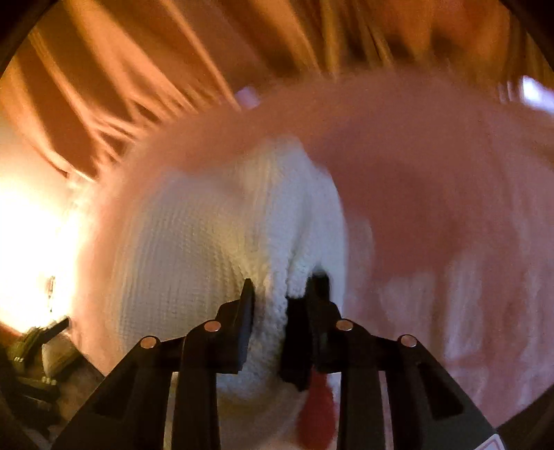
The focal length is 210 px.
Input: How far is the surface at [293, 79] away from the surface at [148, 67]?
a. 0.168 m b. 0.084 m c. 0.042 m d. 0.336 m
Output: d
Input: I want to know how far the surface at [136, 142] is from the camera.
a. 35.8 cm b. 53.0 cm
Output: b
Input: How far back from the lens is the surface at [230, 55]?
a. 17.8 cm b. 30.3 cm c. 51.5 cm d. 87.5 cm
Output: b
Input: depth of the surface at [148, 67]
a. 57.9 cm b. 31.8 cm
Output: b
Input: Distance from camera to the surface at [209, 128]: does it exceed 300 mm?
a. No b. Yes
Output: b
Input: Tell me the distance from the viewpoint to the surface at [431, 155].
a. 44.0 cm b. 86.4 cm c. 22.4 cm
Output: c
